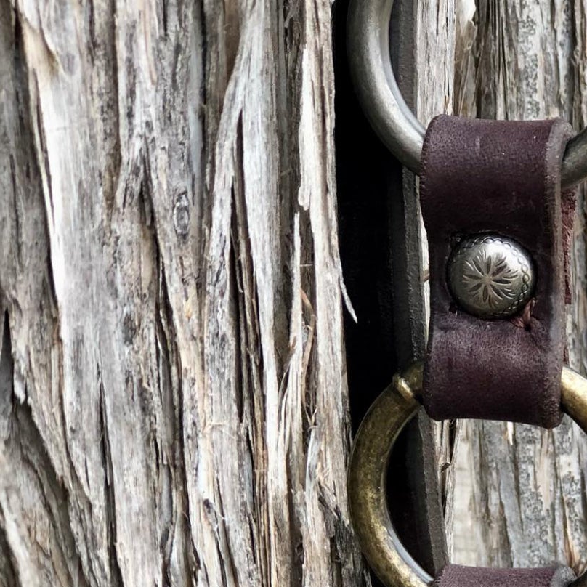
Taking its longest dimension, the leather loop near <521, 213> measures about 4 centimeters.
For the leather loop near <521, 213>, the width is 2 centimeters.
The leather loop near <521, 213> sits 29 centimeters from the camera.
